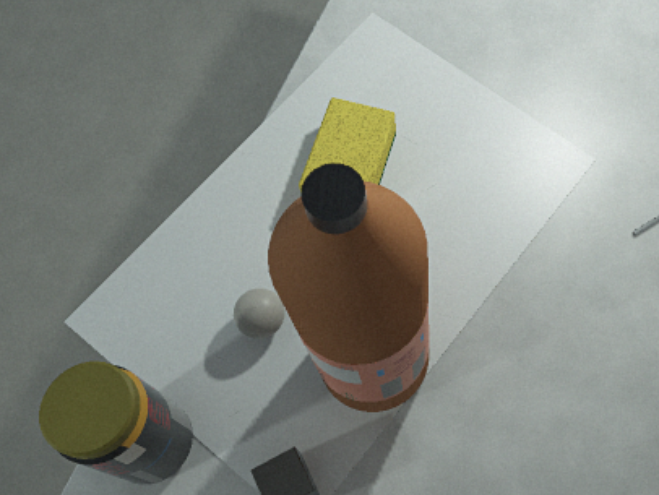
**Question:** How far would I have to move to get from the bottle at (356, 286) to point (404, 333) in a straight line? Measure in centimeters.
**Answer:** Best guess: 8.1 cm.

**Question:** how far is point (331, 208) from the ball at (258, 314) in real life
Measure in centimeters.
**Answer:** The distance is about 28.8 cm.

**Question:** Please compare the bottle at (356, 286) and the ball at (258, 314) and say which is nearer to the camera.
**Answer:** The bottle, I think.

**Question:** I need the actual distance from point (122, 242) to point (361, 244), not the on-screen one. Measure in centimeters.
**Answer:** My estimate is 124.6 cm.

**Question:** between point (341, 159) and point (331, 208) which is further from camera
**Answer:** Point (341, 159) is deeper.

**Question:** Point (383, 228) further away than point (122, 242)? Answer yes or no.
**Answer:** no

